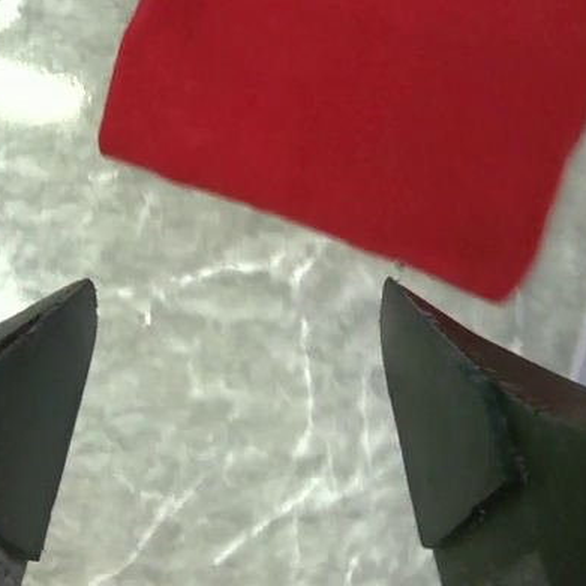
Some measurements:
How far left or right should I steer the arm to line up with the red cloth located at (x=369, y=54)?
right 6.2 centimetres
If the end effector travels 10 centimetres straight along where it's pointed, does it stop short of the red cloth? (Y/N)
Y
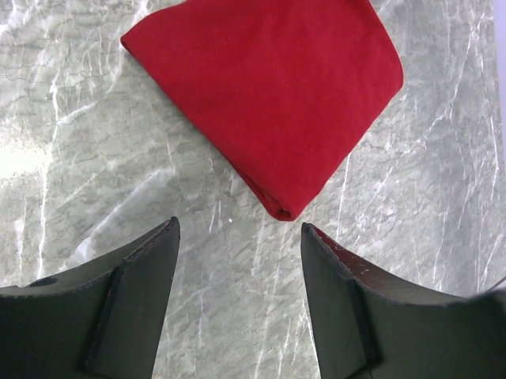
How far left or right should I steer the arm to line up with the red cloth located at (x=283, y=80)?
right 3.2 centimetres
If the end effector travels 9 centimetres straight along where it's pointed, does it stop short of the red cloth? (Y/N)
Y
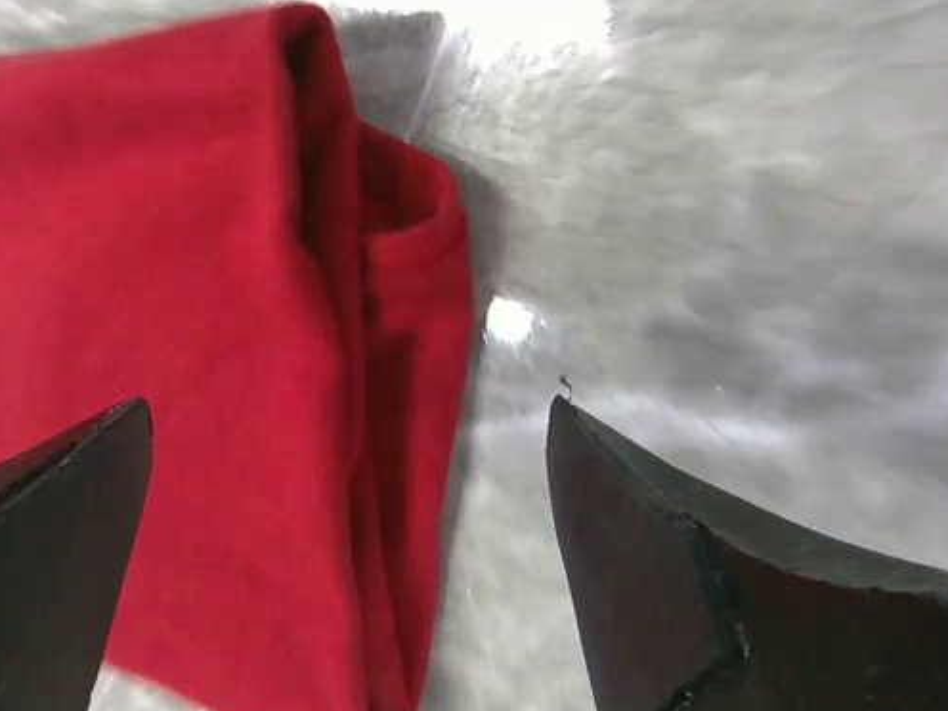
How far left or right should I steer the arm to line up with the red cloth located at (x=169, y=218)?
left 4.5 centimetres
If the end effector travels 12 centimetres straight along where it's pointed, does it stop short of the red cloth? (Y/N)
N
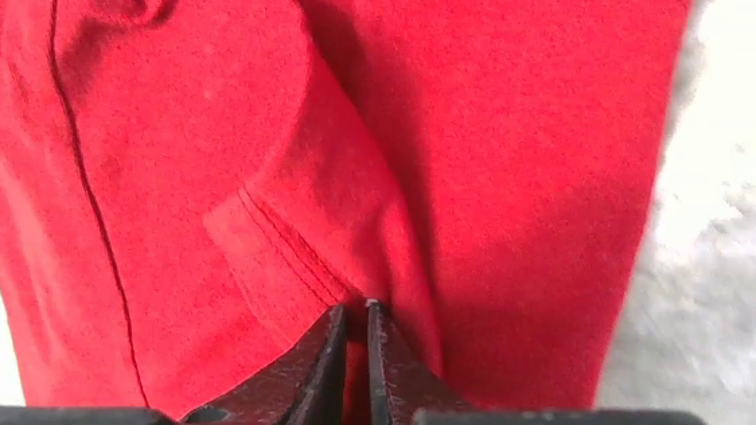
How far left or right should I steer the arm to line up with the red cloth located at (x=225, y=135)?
left 3.8 centimetres
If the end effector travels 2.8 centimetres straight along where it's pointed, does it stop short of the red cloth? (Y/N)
Y
